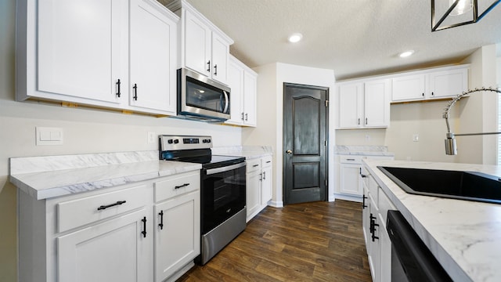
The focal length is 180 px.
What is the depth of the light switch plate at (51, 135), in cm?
120.2
